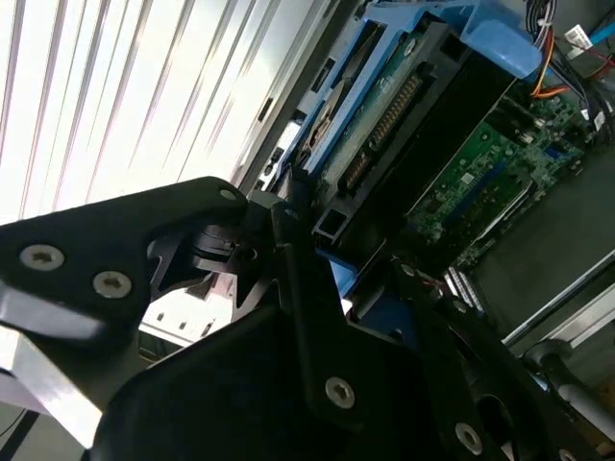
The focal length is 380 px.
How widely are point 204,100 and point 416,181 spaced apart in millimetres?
400

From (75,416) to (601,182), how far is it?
0.52m

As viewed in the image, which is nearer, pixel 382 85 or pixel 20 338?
pixel 20 338

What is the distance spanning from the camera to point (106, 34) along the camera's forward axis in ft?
1.39

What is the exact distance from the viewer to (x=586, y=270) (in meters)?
0.39

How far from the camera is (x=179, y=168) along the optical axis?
1.655 ft

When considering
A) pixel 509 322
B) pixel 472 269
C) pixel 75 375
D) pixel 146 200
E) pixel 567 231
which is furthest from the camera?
pixel 472 269

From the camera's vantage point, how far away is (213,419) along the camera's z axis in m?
0.06

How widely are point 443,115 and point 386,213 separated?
3.4 cm

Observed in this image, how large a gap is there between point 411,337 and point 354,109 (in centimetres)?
8.6

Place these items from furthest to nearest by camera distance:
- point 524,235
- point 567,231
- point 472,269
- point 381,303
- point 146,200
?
point 472,269, point 524,235, point 567,231, point 381,303, point 146,200

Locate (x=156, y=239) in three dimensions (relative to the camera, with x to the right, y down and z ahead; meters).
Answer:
(-0.033, 0.002, 0.084)

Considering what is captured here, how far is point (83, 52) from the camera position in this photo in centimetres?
43.3

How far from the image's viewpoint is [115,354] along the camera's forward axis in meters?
0.07

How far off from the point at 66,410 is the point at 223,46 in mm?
438

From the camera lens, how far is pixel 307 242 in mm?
104

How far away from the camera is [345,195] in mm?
124

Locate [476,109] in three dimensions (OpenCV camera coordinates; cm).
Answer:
(4.8, -3.4, 10.6)

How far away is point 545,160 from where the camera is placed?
46.8 cm

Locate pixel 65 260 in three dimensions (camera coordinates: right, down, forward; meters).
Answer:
(-0.042, 0.006, 0.067)

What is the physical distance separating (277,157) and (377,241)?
203 mm

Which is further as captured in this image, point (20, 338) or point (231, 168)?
point (231, 168)

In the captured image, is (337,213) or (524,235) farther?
(524,235)
